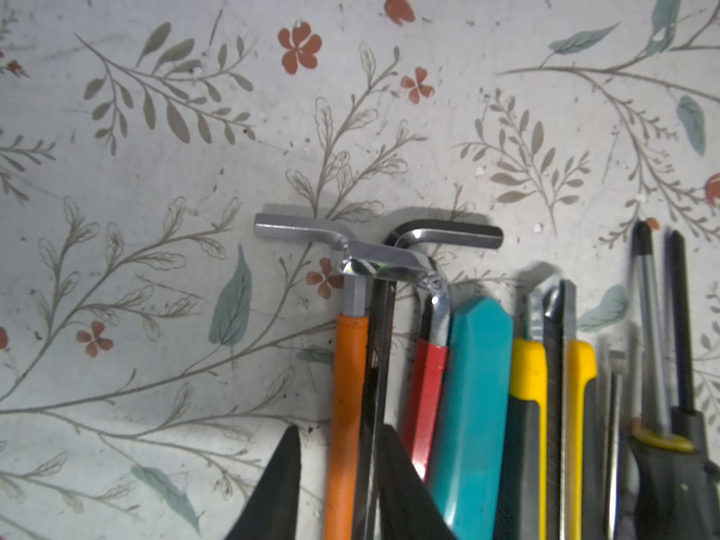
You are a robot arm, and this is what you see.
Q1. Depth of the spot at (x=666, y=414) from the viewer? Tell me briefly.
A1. Maybe 12.0 cm.

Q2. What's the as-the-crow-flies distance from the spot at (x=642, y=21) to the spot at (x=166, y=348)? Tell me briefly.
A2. Looks like 21.7 cm.

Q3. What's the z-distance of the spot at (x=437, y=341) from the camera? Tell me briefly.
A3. Looks like 11.3 cm.

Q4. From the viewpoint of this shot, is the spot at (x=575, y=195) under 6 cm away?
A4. Nope

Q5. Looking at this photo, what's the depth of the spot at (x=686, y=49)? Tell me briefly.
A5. Estimated at 12.9 cm.

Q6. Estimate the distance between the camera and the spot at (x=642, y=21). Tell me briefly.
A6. The spot at (x=642, y=21) sits about 12.6 cm away.

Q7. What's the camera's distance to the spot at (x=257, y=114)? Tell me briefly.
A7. Maybe 10.8 cm.

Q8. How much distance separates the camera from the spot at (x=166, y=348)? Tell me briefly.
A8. 10.8 cm.

